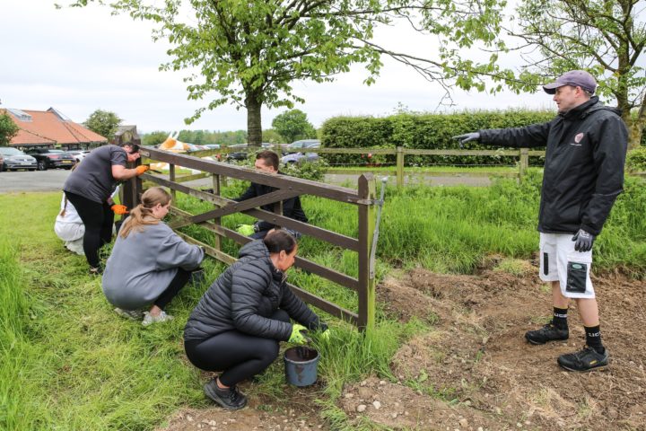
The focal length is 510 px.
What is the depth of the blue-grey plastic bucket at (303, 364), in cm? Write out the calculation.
Endpoints: (301, 345), (301, 387)
True span ≈ 26.6 cm
Span in the image = 387 − 345 = 42 px
Distance from the camera = focal length × true span / span in the image = 510 × 26.6 / 42 = 323.0 cm
